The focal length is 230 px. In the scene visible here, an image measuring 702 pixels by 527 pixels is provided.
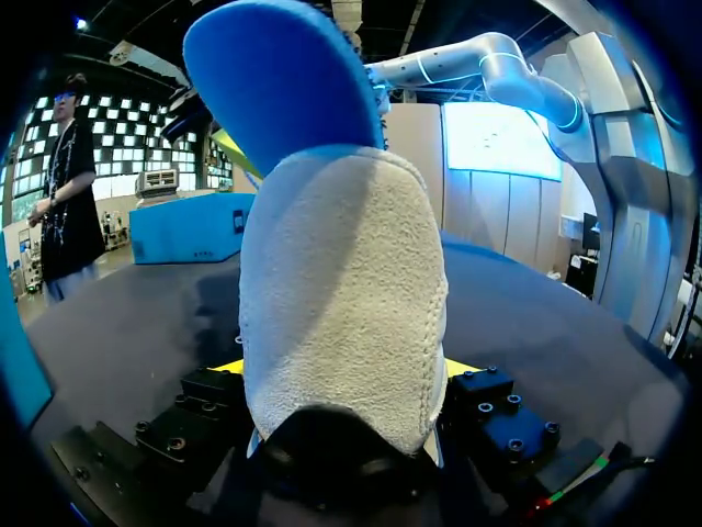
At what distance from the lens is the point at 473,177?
1.957 metres

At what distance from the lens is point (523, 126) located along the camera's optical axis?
4.068 feet

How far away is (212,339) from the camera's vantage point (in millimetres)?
175

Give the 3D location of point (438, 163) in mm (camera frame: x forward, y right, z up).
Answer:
(1959, 862, 1021)

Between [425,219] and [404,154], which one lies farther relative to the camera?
[404,154]

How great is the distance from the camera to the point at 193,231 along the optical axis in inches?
15.76

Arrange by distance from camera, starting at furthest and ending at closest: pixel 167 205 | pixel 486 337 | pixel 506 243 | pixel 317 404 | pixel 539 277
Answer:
pixel 506 243 → pixel 167 205 → pixel 539 277 → pixel 486 337 → pixel 317 404

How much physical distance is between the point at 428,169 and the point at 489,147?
0.659 metres

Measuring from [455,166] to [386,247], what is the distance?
7.331ft

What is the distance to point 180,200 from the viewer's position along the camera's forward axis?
14.81 inches

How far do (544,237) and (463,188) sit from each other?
118.9 cm

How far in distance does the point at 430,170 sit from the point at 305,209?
2300mm

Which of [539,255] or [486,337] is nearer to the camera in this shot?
[486,337]

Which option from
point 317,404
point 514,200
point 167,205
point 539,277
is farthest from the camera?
point 514,200

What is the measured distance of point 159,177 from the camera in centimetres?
212.5

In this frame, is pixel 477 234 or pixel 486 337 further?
pixel 477 234

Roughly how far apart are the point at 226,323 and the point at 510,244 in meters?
2.709

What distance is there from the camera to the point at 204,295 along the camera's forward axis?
0.872 feet

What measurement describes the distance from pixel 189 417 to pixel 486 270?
0.440 meters

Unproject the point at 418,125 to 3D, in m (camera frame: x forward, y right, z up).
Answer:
(1.884, 0.679, 1.398)

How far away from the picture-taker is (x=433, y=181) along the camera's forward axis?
6.652ft

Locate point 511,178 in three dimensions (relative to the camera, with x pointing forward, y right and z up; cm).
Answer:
(186.0, 170.9, 95.0)

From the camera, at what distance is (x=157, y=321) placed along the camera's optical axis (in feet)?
0.624
